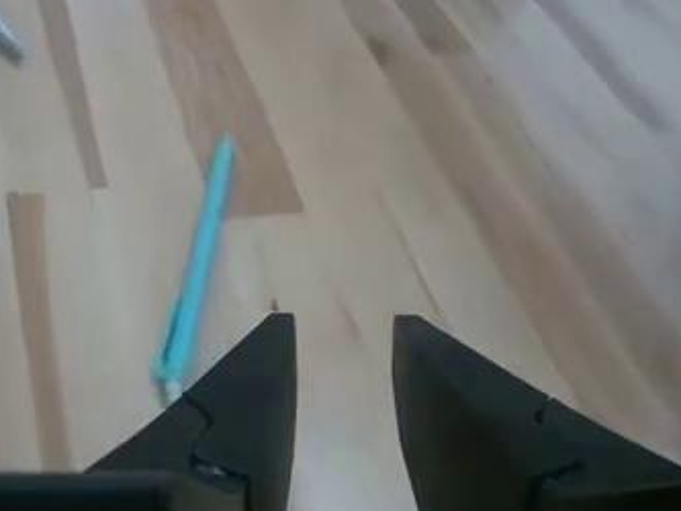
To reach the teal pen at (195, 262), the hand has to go left.
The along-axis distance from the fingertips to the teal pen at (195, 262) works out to 0.165m.
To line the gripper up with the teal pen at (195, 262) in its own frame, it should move 0.048m left and 0.060m down.
